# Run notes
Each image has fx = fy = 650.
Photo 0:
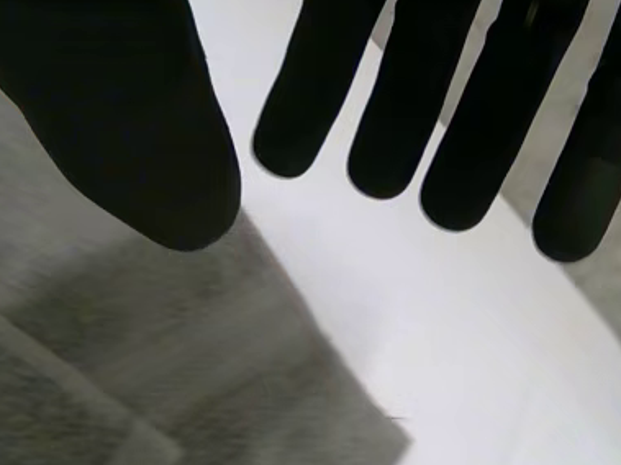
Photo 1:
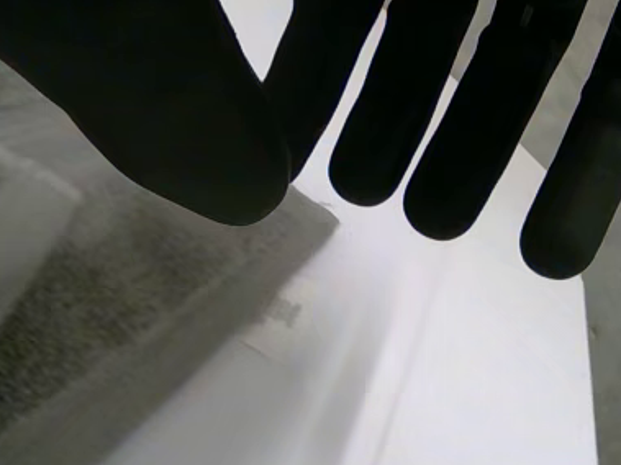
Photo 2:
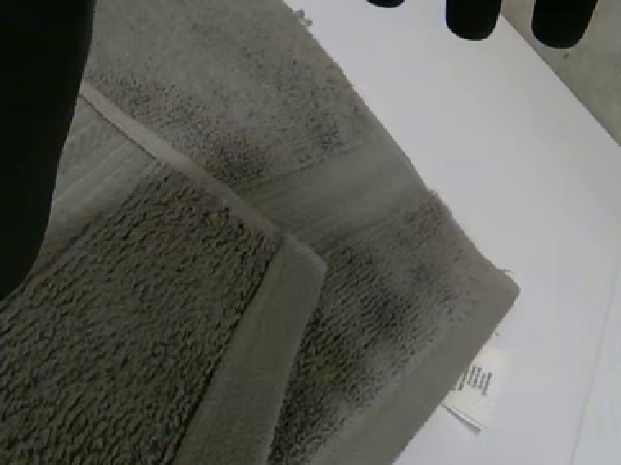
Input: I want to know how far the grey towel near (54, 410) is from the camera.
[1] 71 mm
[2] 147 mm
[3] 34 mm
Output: 2
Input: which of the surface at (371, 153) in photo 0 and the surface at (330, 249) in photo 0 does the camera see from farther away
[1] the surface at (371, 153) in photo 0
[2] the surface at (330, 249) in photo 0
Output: 2
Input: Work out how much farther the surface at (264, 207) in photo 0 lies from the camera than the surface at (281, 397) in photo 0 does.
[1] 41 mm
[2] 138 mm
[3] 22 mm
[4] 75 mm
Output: 4
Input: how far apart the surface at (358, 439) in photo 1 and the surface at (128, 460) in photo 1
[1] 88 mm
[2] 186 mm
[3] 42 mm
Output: 1
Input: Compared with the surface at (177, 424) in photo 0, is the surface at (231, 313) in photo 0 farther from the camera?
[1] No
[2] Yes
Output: 2
